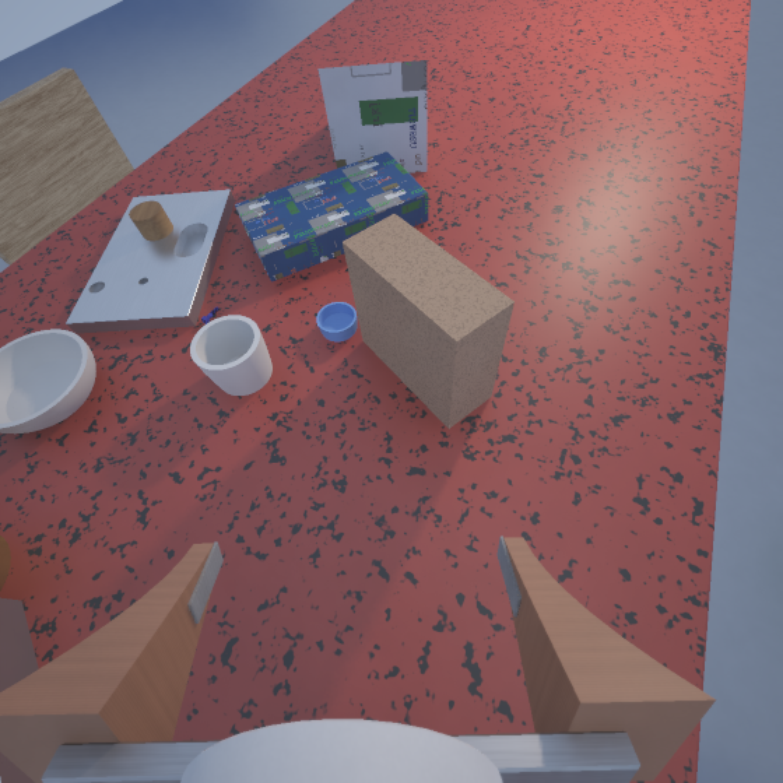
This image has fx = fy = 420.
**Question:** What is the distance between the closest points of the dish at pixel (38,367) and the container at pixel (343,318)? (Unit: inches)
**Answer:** around 8 inches

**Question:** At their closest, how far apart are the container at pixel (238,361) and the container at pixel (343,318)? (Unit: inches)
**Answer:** around 2 inches

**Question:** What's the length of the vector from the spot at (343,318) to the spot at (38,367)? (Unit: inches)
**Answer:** around 11 inches

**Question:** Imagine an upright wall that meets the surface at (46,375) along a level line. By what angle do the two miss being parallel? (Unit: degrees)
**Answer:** around 90 deg

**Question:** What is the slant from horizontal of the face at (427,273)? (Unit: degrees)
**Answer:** around 0 deg

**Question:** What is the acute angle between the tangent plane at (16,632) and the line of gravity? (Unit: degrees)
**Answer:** around 0 deg

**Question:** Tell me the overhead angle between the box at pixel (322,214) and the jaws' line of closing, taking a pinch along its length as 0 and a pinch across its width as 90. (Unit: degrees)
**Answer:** around 26 deg

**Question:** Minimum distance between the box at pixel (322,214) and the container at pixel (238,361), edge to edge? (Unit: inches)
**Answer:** around 3 inches

